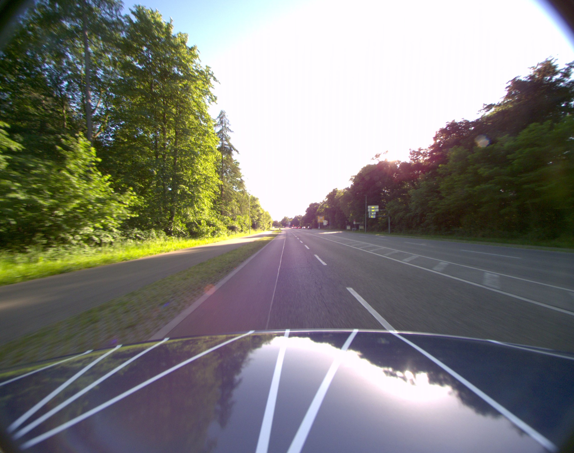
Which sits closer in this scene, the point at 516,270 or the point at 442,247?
the point at 516,270

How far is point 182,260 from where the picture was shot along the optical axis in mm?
10560

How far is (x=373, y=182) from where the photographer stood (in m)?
44.0

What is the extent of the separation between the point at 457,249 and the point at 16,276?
20032 millimetres

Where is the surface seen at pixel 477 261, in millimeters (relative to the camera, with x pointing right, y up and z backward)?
(8176, -1415, -8698)

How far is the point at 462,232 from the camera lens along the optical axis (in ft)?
70.2

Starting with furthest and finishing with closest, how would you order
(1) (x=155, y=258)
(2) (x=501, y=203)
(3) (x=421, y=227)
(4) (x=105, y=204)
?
1. (3) (x=421, y=227)
2. (2) (x=501, y=203)
3. (1) (x=155, y=258)
4. (4) (x=105, y=204)

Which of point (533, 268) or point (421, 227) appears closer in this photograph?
point (533, 268)

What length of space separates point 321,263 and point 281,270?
7.08ft

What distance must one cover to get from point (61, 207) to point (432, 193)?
31821mm

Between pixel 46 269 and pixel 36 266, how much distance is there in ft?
2.60

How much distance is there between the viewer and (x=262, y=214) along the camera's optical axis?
73333 mm

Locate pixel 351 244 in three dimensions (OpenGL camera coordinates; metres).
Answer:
(5.44, -1.37, -17.39)

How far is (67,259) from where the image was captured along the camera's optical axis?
8313mm

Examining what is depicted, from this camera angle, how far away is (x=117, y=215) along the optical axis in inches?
349

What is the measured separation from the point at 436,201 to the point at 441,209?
45.2 inches

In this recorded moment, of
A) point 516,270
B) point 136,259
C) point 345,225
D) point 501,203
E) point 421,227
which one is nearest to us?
point 516,270

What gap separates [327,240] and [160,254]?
15736 mm

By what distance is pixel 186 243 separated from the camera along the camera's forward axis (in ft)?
57.4

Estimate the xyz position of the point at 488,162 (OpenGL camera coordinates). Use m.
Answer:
(16.68, 5.50, -16.76)

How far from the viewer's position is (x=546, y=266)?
293 inches

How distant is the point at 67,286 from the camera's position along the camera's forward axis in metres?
5.88
